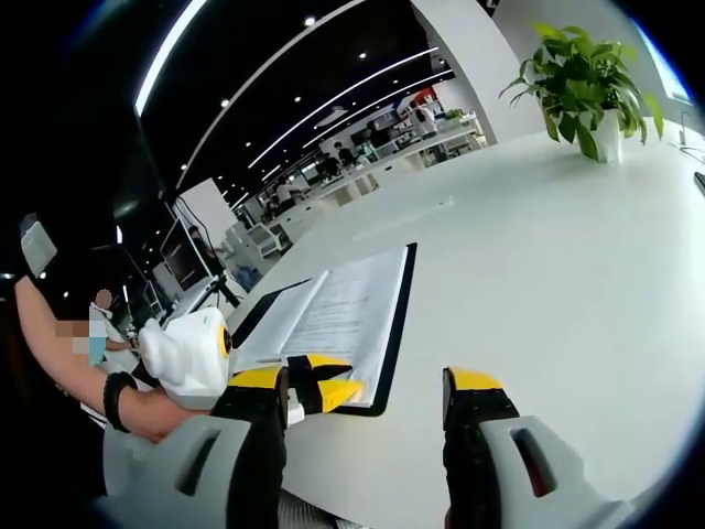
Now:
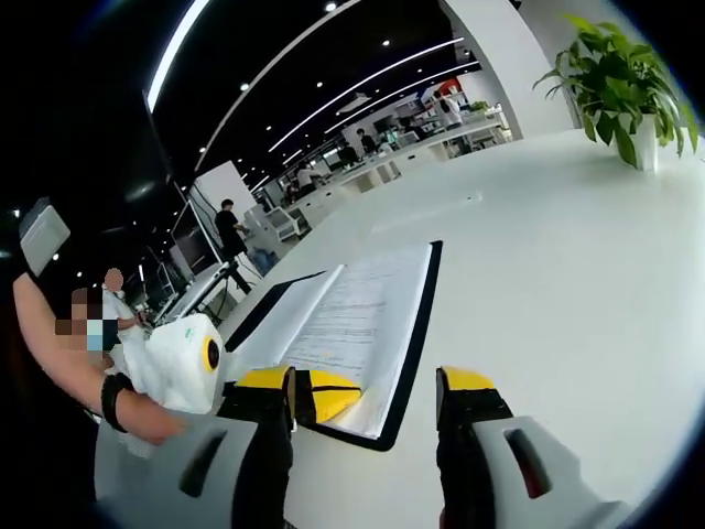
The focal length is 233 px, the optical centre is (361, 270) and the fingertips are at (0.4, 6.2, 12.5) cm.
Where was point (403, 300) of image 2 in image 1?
[384, 294]
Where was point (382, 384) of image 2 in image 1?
[370, 361]
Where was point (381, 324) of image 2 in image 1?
[366, 315]
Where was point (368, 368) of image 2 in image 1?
[357, 351]
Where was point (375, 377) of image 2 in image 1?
[363, 357]
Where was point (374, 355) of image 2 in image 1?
[362, 341]
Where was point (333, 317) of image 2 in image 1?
[323, 314]
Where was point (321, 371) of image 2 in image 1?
[317, 354]
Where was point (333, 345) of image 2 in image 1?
[325, 337]
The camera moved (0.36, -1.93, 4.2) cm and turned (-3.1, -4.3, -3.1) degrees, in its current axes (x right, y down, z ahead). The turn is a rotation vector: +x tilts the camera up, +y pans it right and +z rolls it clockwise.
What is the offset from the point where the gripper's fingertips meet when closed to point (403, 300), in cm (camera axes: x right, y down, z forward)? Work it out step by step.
In image 1: (384, 294)
Lens distortion: small
Corrected for the turn = (384, 294) rotated by (3.1, 4.3, 3.1) degrees = (401, 283)
Disparity in y = 283 - 300 = -17 px
Pixels from centre = 283 - 270 = 13 px
Depth = (focal length * move down - pixels from centre * move ahead) / disparity = (233 * (-1.93) - 13 * 4.2) / (-17) = (-449.69 - 54.6) / (-17) = -504.29 / (-17) = 29.7 cm
Right of the camera = (x - centre x) * depth / focal length = (403 - 361) * 29.7 / 233 = 5.4 cm
Down from the camera = (y - centre y) * depth / focal length = (300 - 270) * 29.7 / 233 = 3.8 cm
From the fingertips = (right, down, depth) - fingertips = (5.4, 3.8, 29.7) - (0.4, 6.2, 12.5) = (5.0, -2.4, 17.2) cm
Would closing now pinch that exact spot? no
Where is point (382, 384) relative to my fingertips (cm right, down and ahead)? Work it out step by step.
In image 1: (370, 361)
Lens distortion: too large to triangulate
Estimated depth: about 19.4 cm
Right of the camera: about 1.9 cm
Down from the camera: about 10.4 cm
From the fingertips = (right, down, depth) - fingertips = (1.9, 10.4, 19.4) - (0.4, 6.2, 12.5) = (1.5, 4.2, 6.9) cm
Would closing now pinch that exact spot? no
